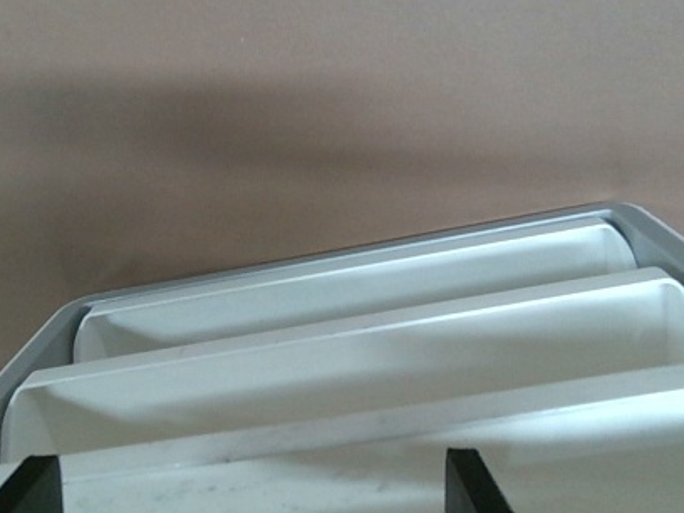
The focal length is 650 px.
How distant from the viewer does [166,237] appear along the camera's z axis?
320mm

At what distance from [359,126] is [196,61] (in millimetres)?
80

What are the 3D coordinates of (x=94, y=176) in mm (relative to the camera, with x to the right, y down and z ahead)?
(-120, -39, 307)

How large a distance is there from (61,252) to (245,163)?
108 millimetres

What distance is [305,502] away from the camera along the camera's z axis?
18.4 cm

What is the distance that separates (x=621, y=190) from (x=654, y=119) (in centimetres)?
3.5

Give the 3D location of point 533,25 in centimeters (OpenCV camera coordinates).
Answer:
(8.3, -10.0, 28.1)

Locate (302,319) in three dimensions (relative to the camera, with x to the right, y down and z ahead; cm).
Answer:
(-1.9, 2.9, 30.9)

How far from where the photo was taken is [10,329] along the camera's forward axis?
1.117 feet

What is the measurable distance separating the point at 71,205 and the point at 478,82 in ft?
0.666

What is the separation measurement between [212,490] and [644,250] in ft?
0.641

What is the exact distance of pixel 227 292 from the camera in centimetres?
30.8

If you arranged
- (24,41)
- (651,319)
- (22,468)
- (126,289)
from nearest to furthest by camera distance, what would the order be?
(22,468)
(651,319)
(24,41)
(126,289)

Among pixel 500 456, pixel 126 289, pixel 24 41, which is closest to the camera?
pixel 500 456

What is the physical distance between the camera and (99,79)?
28.8cm

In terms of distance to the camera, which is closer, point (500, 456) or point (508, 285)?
point (500, 456)

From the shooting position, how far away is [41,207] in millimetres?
313

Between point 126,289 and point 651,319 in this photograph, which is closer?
point 651,319

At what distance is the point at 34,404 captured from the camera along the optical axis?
0.827 feet

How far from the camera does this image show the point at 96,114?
0.294 meters

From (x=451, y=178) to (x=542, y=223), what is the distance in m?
0.046

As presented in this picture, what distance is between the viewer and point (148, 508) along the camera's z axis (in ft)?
0.608

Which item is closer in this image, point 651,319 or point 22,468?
point 22,468
